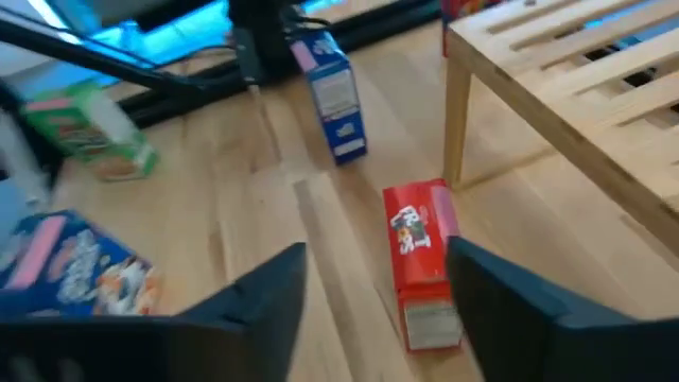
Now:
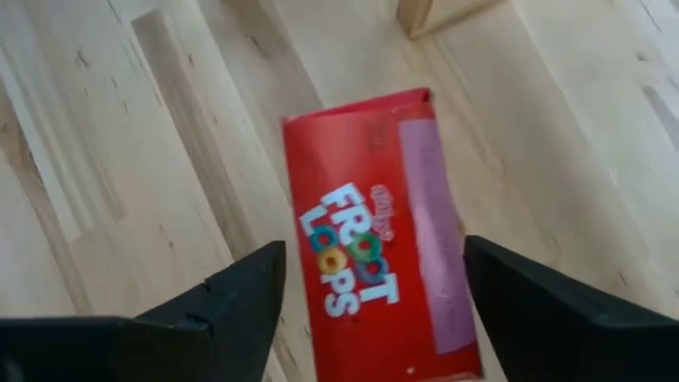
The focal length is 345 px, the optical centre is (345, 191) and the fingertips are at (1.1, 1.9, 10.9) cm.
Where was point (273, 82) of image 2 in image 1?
[367, 214]
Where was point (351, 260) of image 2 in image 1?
[410, 231]
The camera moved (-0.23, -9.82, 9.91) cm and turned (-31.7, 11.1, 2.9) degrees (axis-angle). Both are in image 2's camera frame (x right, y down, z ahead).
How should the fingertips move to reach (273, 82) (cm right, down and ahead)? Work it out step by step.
Match in image 1: (367, 214)
Lens distortion: small
Corrected for the turn = (367, 214) rotated by (31.7, -11.1, -2.9) degrees = (292, 8)
Disparity in y = 8 - 82 = -74 px
Pixels from centre = 8 - 191 = -183 px
Depth = (focal length * move down - pixels from centre * move ahead) / disparity = (345 * (-9.82) - (-183) * 9.91) / (-74) = (-3387.9 - (-1813.53)) / (-74) = -1574.37 / (-74) = 21.3 cm
Right of the camera = (x - centre x) * depth / focal length = (273 - 345) * 21.3 / 345 = -4.4 cm
Down from the camera = (y - centre y) * depth / focal length = (82 - 191) * 21.3 / 345 = -6.7 cm
From the fingertips = (right, down, depth) - fingertips = (-4.4, -6.7, 21.3) - (1.1, 1.9, 10.9) = (-5.5, -8.6, 10.4) cm
If I closed now, would that point be between the fingertips? no
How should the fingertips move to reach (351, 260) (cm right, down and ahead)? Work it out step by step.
Match in image 1: (410, 231)
Lens distortion: small
Corrected for the turn = (410, 231) rotated by (31.7, -11.1, -2.9) degrees = (340, 28)
Disparity in y = 28 - 260 = -232 px
Pixels from centre = 28 - 191 = -163 px
Depth = (focal length * move down - pixels from centre * move ahead) / disparity = (345 * (-9.82) - (-163) * 9.91) / (-232) = (-3387.9 - (-1615.33)) / (-232) = -1772.57 / (-232) = 7.6 cm
Right of the camera = (x - centre x) * depth / focal length = (351 - 345) * 7.6 / 345 = 0.1 cm
Down from the camera = (y - centre y) * depth / focal length = (260 - 191) * 7.6 / 345 = 1.5 cm
From the fingertips = (right, down, depth) - fingertips = (0.1, 1.5, 7.6) - (1.1, 1.9, 10.9) = (-1.0, -0.4, -3.3) cm
If I closed now, would that point be between the fingertips? maybe
